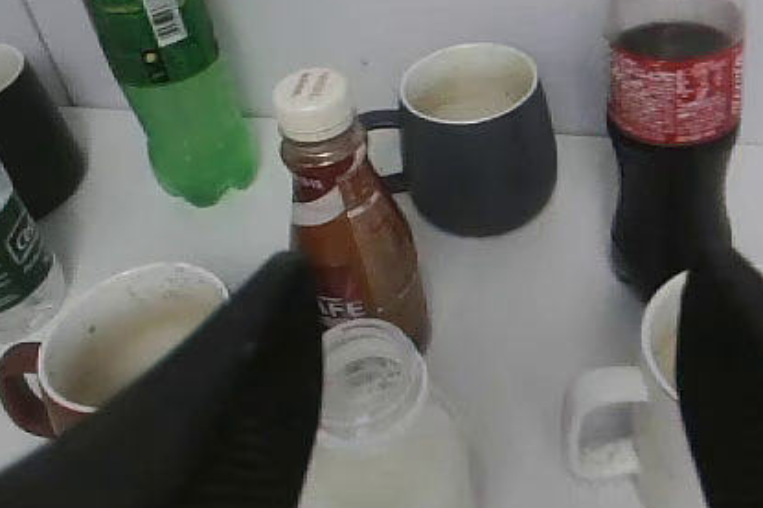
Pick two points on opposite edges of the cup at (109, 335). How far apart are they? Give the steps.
Actual span ≈ 10.5 cm
Endpoints: (8, 413), (199, 267)
Span in pixels = √((199 − 8)² + (413 − 267)²) = 240 px
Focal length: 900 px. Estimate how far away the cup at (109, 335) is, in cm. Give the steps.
Depth = focal length × actual span / span in pixels = 900 × 10.5 / 240 = 39.4 cm
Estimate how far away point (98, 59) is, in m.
0.623
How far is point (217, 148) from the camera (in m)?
0.539
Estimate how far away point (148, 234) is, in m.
0.543
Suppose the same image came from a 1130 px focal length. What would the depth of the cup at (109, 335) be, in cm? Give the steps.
Depth = focal length × actual span / span in pixels = 1130 × 10.5 / 240 = 49.4 cm
